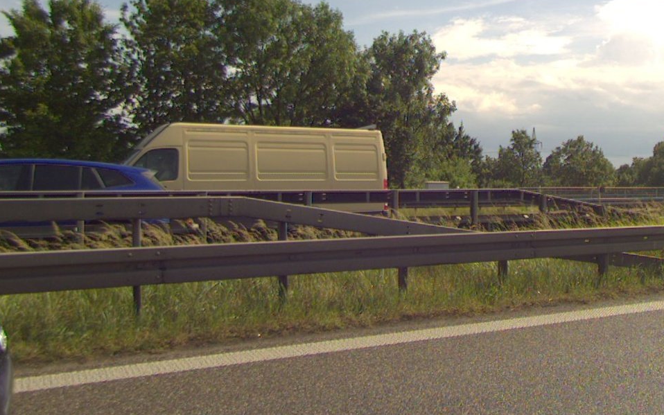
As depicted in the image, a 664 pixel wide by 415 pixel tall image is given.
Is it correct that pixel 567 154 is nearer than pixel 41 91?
No

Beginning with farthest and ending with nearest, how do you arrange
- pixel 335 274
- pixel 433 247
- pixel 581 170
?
pixel 581 170 → pixel 335 274 → pixel 433 247

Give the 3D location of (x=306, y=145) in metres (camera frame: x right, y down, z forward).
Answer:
(-0.55, -1.35, 15.46)

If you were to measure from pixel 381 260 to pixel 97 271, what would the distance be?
2.55 m

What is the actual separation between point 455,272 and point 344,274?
1.34 m

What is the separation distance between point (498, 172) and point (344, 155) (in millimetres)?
63247

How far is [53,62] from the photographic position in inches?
1133

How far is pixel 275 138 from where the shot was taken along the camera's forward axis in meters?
15.2

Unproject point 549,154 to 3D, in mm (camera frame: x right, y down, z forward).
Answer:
(25371, -5867, 76670)

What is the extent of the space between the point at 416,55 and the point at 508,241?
90.3ft

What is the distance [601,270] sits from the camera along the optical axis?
25.9 feet

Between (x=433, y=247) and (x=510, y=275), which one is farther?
(x=510, y=275)

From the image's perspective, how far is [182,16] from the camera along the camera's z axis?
98.7 feet

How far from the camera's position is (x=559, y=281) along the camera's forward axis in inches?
297

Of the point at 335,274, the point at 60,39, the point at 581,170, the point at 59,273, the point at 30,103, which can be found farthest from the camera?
the point at 581,170

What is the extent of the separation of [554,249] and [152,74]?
24597mm

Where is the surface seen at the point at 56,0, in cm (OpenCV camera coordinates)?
(-1110, -817, 2928)

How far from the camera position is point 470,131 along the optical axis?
239 feet

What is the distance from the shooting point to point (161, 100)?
93.8ft

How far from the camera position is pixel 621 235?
8.24m

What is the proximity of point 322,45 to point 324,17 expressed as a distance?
2.14 metres

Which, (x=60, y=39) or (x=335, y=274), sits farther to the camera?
(x=60, y=39)

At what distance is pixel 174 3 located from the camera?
28461 mm
